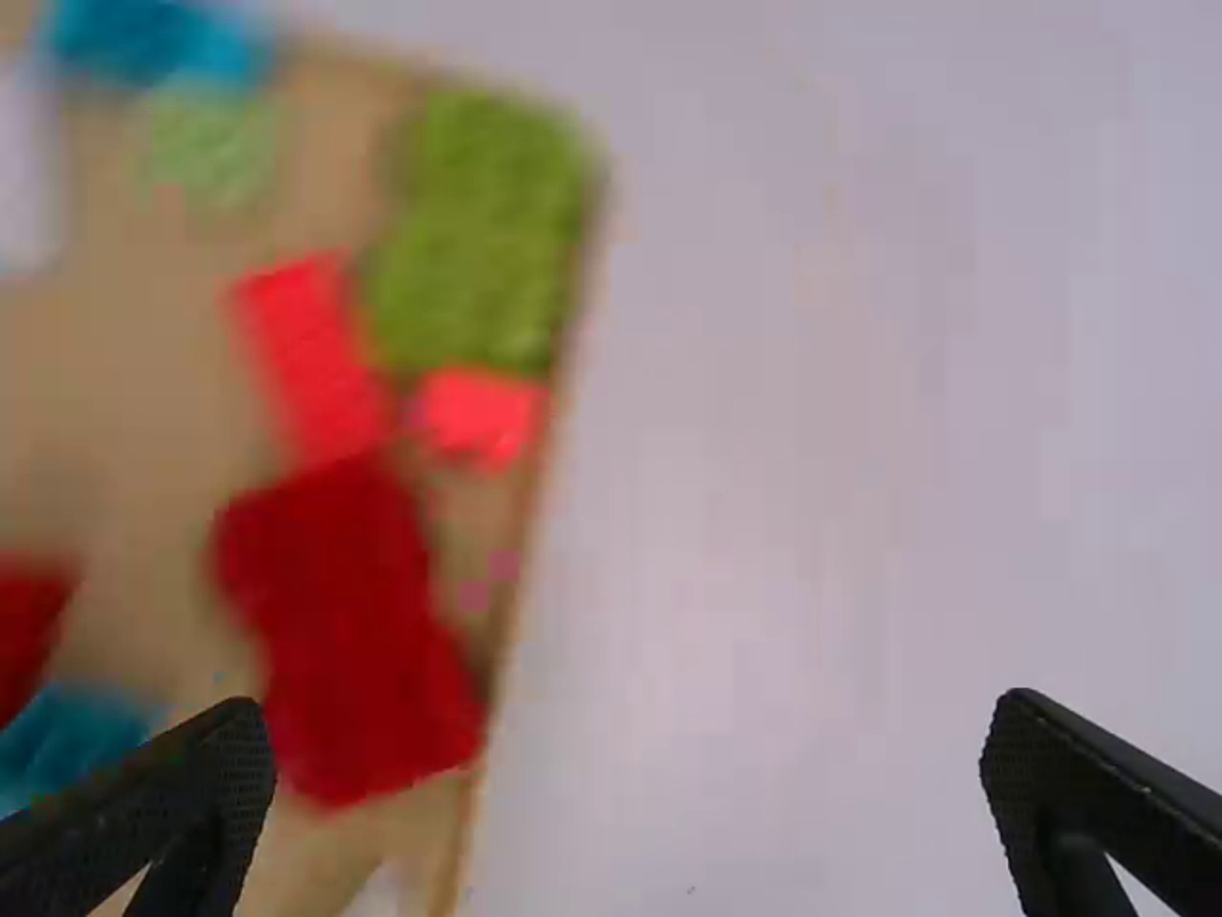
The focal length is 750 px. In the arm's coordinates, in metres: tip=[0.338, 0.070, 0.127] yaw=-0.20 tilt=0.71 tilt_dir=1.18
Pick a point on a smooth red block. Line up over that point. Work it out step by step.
Smooth red block: pixel (319, 558)
Going straight down, the gripper lands at: (554, 682)
Gap right in the picture ~ -0.072 m
Gap up in the picture ~ 0.036 m
Picture right, in the arm's axes = (cos(yaw), sin(yaw)) = (cos(-0.20), sin(-0.20)) = (0.980, -0.199)
Picture up, in the arm's axes = (-sin(yaw), cos(yaw)) = (0.199, 0.980)
Move = gap right * picture right + gap up * picture up = -0.072 * (0.980, -0.199) + 0.036 * (0.199, 0.980) = (-0.063, 0.050) m
New position = tip + move = (0.338, 0.070) + (-0.063, 0.050) = (0.275, 0.120) m
Length of the move = sqrt((-0.063)**2 + 0.050**2) = 0.080 m
Already lined up (within 0.02 m)? 0.080 >= 0.02, so no
